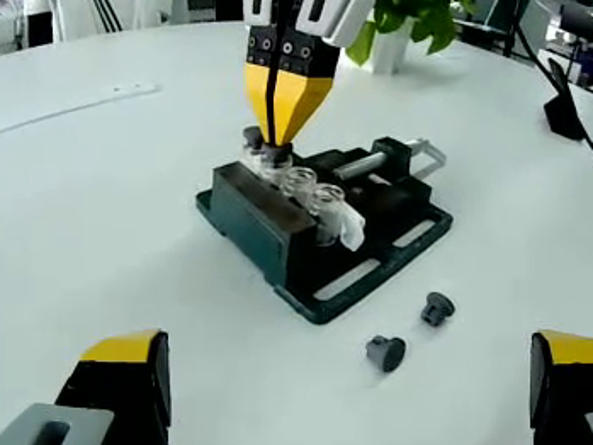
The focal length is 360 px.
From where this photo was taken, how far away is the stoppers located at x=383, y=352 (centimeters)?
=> 16.0 cm.
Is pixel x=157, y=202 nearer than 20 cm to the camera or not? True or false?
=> False.
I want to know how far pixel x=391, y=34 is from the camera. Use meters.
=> 0.601 m.
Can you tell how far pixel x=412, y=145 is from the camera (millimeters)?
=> 289 mm.
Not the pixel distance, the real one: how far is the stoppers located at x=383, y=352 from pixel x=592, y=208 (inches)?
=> 13.7 in.
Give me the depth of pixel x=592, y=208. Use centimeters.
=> 31.5 cm.
